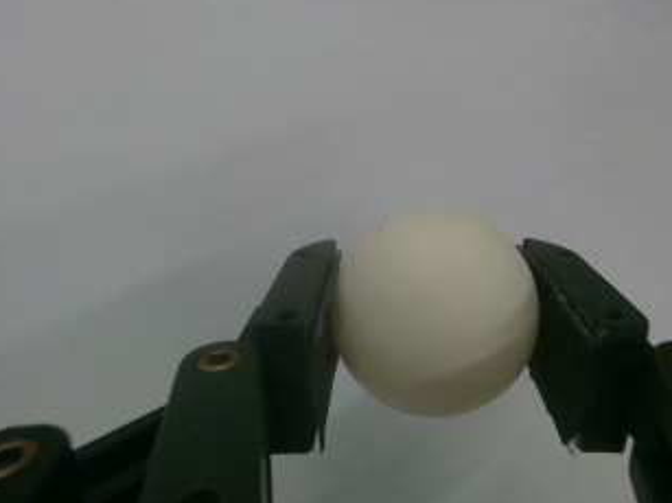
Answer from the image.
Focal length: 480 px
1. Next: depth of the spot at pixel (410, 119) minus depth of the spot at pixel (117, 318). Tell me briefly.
About 7.5 cm.
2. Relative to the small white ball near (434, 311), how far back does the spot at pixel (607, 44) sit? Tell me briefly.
About 24.1 cm further away.
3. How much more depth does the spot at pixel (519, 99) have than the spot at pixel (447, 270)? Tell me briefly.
Approximately 18.9 cm.
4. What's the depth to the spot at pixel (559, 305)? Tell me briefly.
I'd estimate 6.6 cm.
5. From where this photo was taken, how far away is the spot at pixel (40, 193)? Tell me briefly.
I'd estimate 17.8 cm.
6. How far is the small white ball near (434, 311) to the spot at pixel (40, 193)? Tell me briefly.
Somewhere around 16.4 cm.
